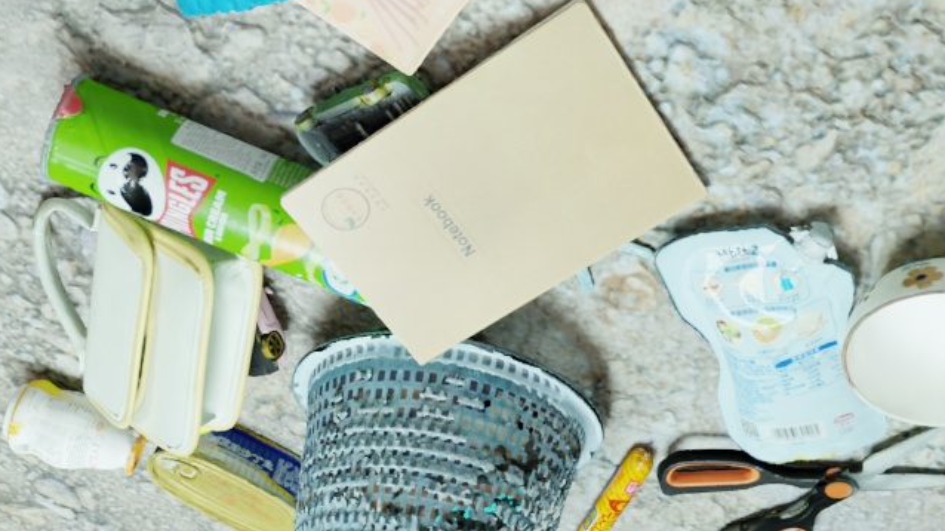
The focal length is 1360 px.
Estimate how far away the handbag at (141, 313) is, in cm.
93.4
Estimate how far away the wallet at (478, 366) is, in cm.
98.1
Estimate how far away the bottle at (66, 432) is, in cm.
110.1
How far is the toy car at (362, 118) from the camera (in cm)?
80.2
